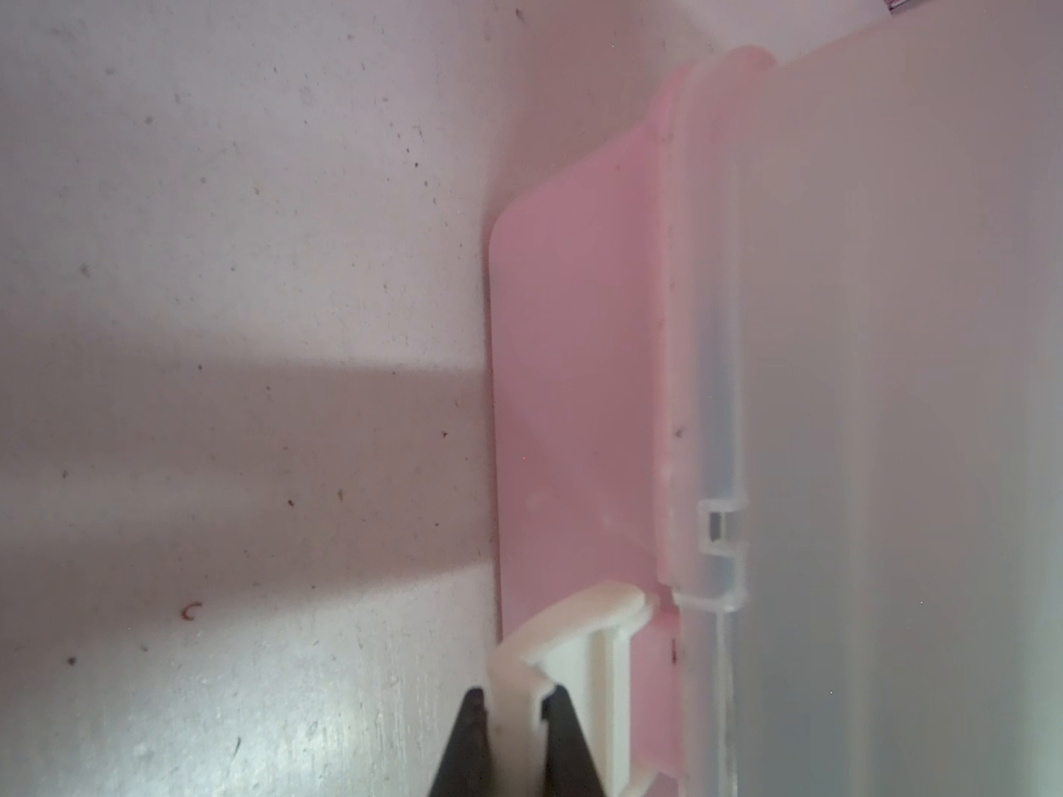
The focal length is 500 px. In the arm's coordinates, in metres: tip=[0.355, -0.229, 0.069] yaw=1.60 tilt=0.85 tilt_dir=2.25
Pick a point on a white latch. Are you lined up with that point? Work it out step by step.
White latch: pixel (567, 641)
Spot straight below the gripper: (361, 639)
Error right in the image ≈ 0.009 m
Error up in the image ≈ 0.015 m
Image right, in the arm's axes = (cos(yaw), sin(yaw)) = (cos(1.60), sin(1.60)) = (-0.029, 1.000)
Image up, in the arm's axes = (-sin(yaw), cos(yaw)) = (-1.000, -0.029)
Move = error right · image right + error up · image up = 0.009 · (-0.029, 1.000) + 0.015 · (-1.000, -0.029) = (-0.015, 0.009) m
Goal = tip + move = (0.355, -0.229) + (-0.015, 0.009) = (0.340, -0.220) m
Length of the move = √((-0.015)² + 0.009²) = 0.017 m
Lined up (within 0.02 m)? 0.017 < 0.02, so yes
